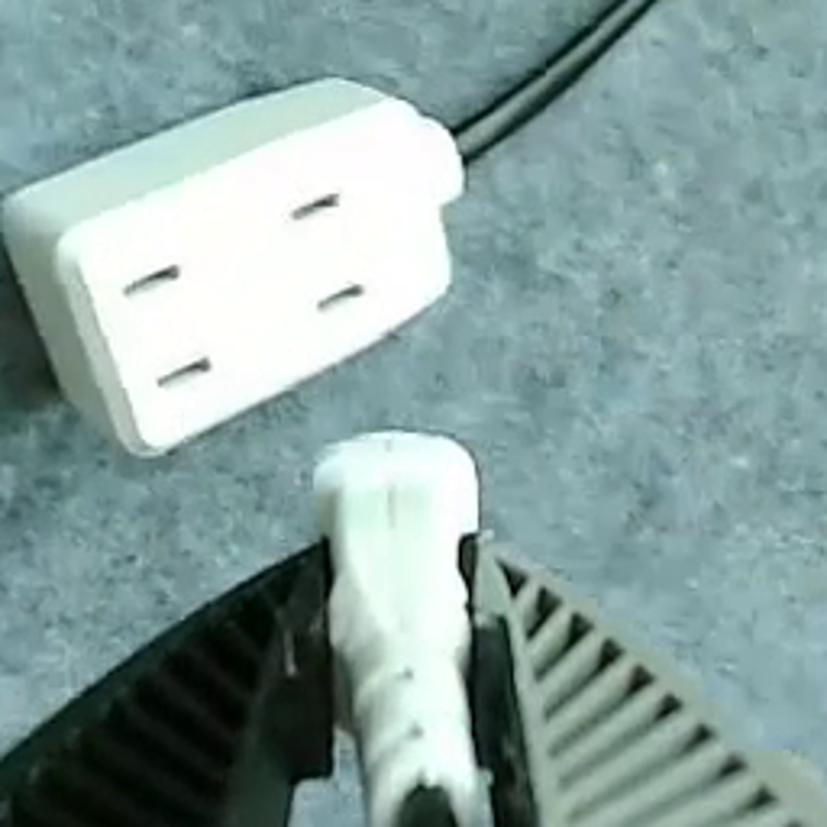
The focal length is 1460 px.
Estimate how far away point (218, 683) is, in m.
0.115
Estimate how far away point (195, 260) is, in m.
0.173
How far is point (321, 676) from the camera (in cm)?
12.6
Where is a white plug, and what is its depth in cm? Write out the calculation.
Location: (386, 512)
Edges: (335, 646), (471, 637)
Size in pixels = √((471 - 335)² + (646 - 637)²) = 136 px
True size ≈ 1.2 cm
Distance = focal length × true size / size in pixels = 1460 × 1.2 / 136 = 12.9 cm
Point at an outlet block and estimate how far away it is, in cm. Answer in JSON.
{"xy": [234, 260], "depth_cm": 17.6}
